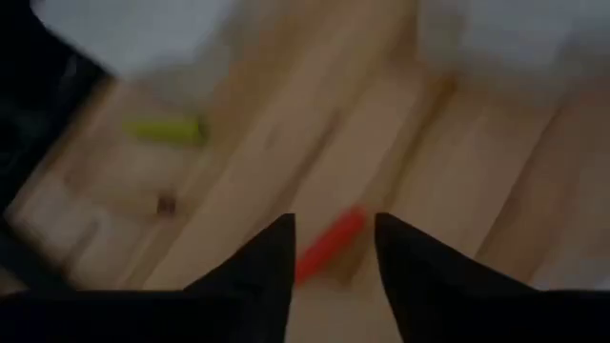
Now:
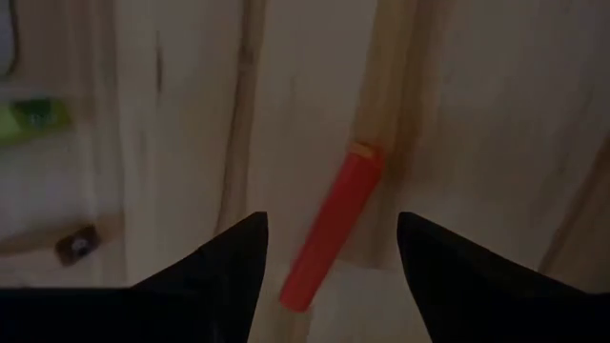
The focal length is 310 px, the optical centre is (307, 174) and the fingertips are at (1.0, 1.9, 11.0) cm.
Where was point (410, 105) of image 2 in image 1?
[394, 191]
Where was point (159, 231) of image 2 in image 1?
[217, 218]
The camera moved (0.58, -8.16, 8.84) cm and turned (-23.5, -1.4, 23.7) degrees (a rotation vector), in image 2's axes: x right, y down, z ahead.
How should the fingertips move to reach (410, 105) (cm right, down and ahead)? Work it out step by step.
Same point in image 1: (394, 191)
Lens distortion: small
Without the rotation = (394, 191) rotated by (23.5, 1.4, -23.7) degrees = (382, 19)
Shift in y = 19 - 105 = -86 px
Pixels from centre = 19 - 174 = -155 px
Depth = (focal length * move down - pixels from centre * move ahead) / shift = (310 * (-8.16) - (-155) * 8.84) / (-86) = (-2529.6 - (-1370.2)) / (-86) = -1159.4 / (-86) = 13.5 cm
Right of the camera = (x - centre x) * depth / focal length = (410 - 307) * 13.5 / 310 = 4.5 cm
Down from the camera = (y - centre y) * depth / focal length = (105 - 174) * 13.5 / 310 = -3.0 cm
From the fingertips = (right, down, depth) - fingertips = (4.5, -3.0, 13.5) - (1.0, 1.9, 11.0) = (3.5, -4.9, 2.5) cm
Between the fingers? no
